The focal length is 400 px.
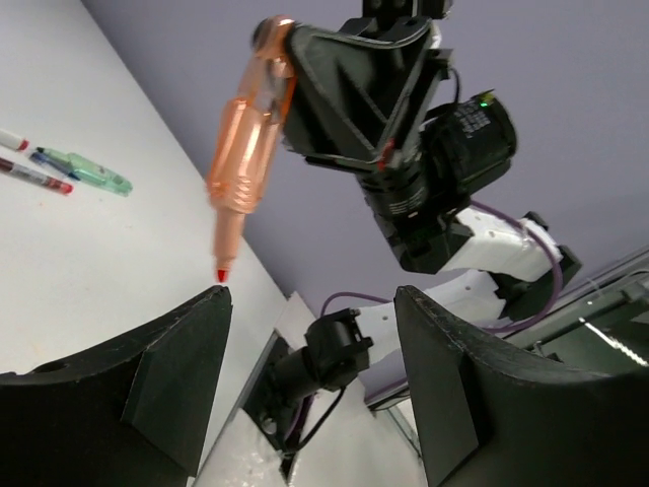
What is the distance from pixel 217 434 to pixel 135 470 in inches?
14.55

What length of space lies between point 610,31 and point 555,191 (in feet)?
0.901

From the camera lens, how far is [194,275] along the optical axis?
53.2cm

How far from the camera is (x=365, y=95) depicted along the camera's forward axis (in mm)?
209

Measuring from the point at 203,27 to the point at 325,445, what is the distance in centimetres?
75.9

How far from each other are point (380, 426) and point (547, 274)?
53.9cm

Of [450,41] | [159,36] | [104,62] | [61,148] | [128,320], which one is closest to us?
[128,320]

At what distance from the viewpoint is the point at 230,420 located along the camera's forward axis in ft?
1.433

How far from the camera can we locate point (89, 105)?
0.532 metres

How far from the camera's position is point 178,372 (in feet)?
0.324

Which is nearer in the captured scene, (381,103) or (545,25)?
(381,103)

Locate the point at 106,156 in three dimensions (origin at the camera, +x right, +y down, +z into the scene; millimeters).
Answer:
(-281, -118, 501)

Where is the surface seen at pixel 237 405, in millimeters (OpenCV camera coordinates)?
(-105, 183, 463)

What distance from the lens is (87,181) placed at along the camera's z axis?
1.438ft

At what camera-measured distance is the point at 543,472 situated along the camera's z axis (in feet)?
0.178

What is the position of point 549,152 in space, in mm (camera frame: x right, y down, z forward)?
(407, -177, 723)

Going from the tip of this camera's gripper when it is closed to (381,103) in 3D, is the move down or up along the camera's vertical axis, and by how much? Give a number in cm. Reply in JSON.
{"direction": "up", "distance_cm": 9.9}

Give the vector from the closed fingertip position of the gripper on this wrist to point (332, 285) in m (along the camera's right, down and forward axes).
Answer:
(0.015, 0.059, 0.676)

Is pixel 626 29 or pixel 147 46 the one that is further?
pixel 147 46

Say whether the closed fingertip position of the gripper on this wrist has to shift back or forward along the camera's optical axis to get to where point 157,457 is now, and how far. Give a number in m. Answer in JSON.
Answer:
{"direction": "back", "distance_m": 0.063}

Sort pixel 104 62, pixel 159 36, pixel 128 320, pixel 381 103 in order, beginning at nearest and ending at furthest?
pixel 381 103, pixel 128 320, pixel 104 62, pixel 159 36

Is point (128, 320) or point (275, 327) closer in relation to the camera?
point (128, 320)

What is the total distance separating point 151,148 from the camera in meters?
0.624

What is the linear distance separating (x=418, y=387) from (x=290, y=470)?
0.443 m

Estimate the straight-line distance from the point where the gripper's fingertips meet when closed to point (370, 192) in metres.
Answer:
0.169

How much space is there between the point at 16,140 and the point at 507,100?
0.724 m

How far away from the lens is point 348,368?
49.7cm
